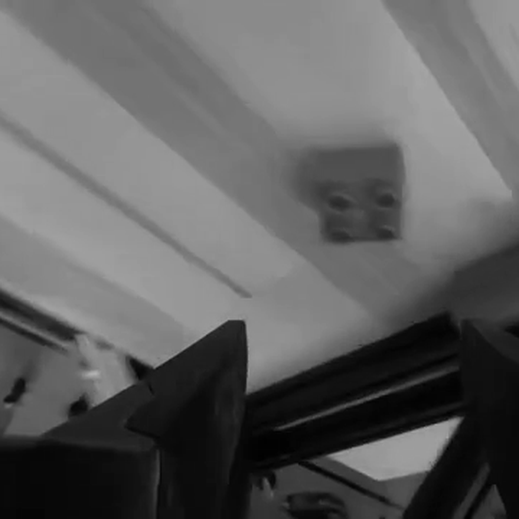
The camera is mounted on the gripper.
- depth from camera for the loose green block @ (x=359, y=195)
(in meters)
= 0.172
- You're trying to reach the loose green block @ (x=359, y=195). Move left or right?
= right
